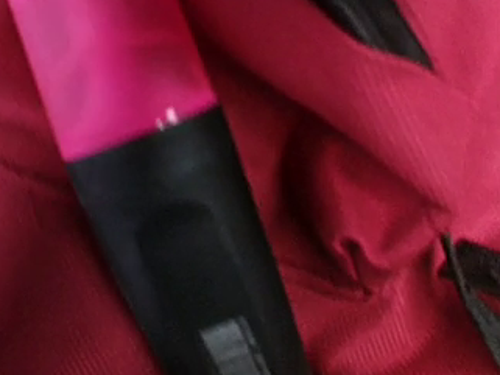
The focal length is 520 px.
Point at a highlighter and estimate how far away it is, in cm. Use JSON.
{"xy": [140, 131], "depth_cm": 7.6}
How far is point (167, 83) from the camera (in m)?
0.076
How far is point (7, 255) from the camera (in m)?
0.092
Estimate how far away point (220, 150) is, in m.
0.081
